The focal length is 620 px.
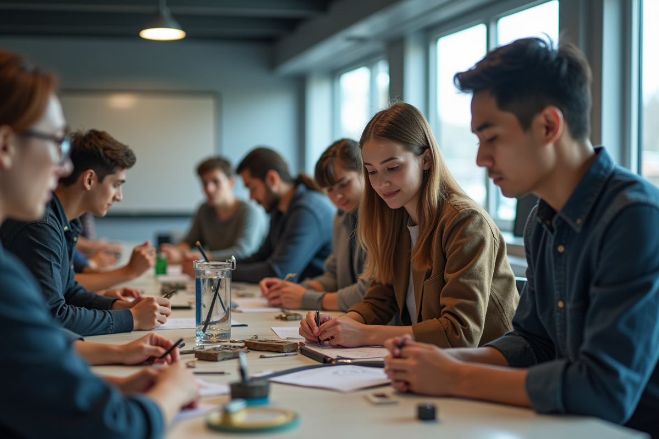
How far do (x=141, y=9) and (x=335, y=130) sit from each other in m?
2.53

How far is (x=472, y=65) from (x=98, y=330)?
4.22 feet

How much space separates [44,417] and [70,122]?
21.4 ft

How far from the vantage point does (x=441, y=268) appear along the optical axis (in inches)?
69.4

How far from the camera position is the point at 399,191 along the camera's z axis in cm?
185

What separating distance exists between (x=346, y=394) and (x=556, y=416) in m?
0.39

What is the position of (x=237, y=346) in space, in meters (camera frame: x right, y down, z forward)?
(-0.24, 0.34, 1.64)

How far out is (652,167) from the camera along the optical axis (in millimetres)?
3037

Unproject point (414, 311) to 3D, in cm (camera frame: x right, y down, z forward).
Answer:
(27, 29, 197)

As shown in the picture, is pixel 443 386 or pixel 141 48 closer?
pixel 443 386

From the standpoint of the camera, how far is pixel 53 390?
859 millimetres

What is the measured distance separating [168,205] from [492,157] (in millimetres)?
6216

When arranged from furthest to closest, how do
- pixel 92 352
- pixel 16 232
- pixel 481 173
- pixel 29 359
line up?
pixel 481 173 > pixel 16 232 > pixel 92 352 > pixel 29 359

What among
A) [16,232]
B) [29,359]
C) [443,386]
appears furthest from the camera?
[16,232]

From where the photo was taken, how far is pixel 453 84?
4.66 ft

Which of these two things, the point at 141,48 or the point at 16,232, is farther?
the point at 141,48

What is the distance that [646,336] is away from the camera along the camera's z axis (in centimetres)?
105

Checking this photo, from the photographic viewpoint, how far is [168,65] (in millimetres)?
6957

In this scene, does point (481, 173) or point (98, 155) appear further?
point (481, 173)

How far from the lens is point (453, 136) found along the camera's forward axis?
4.79 metres

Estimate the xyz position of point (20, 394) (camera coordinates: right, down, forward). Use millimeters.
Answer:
(-429, 242, 854)

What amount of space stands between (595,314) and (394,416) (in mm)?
402

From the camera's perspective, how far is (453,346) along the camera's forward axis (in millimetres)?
1592
